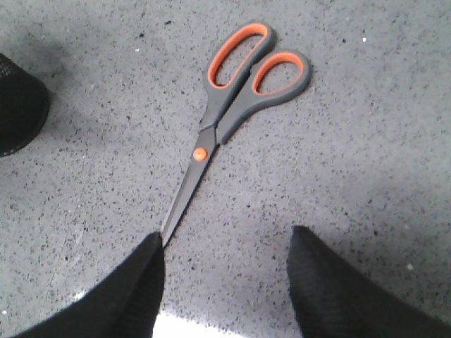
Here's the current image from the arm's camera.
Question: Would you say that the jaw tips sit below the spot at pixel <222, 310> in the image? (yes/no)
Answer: no

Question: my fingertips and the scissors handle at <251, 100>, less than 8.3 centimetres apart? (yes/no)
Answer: no

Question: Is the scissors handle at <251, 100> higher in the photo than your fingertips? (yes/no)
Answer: yes

